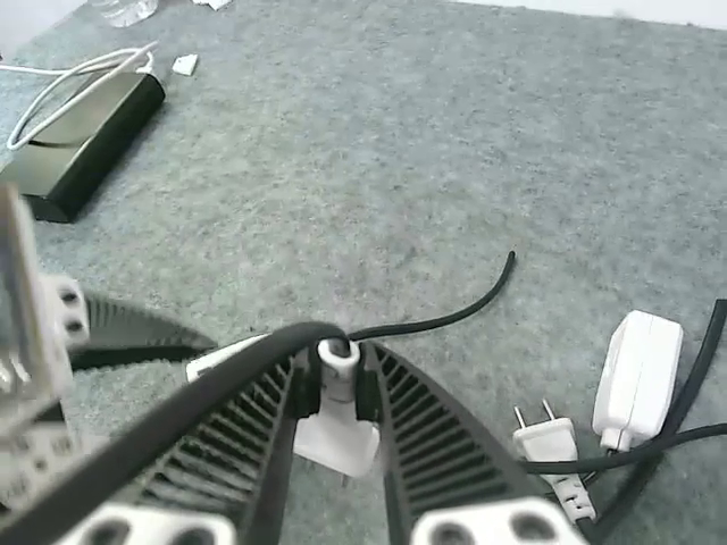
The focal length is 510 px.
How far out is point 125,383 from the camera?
270 mm

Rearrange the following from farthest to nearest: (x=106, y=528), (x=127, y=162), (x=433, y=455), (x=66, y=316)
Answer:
(x=127, y=162), (x=66, y=316), (x=433, y=455), (x=106, y=528)

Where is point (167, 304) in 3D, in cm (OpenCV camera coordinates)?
(-12.0, 1.8, 29.7)

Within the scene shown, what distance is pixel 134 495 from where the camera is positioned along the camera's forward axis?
7.5 cm

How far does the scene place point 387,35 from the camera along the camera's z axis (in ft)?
1.411

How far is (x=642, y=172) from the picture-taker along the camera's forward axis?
29.5 centimetres

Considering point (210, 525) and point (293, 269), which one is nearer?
point (210, 525)

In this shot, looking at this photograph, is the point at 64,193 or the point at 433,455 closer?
the point at 433,455

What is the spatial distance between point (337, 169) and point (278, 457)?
0.267 m

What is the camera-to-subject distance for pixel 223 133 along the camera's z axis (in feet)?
1.274

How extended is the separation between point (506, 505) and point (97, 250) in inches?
13.00

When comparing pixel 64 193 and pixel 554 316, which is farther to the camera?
pixel 64 193

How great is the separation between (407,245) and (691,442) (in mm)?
162

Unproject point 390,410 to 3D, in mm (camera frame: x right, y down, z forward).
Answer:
(3, 28, 104)

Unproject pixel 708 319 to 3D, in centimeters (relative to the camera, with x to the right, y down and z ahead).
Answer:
(15.3, 2.1, 23.6)

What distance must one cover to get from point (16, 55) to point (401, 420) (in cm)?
63.6

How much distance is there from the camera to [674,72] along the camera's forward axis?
1.120 feet

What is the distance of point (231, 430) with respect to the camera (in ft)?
0.303

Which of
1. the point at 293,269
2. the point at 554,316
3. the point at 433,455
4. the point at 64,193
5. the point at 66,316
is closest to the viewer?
the point at 433,455

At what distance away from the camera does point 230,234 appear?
1.056 feet

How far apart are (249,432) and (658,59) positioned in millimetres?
381

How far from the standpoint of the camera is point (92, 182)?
0.369 m

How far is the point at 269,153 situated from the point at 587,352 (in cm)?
24.7
